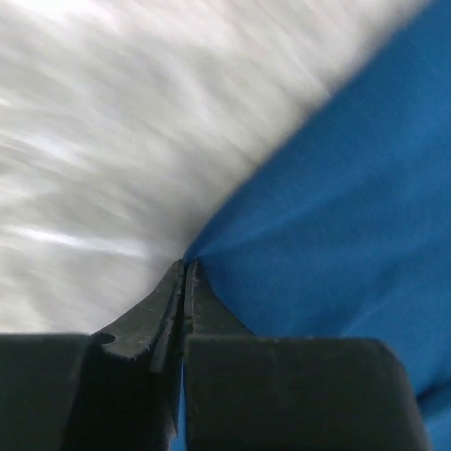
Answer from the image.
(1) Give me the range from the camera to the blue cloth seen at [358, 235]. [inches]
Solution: About 5.8 in.
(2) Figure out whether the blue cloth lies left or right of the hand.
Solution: Right.
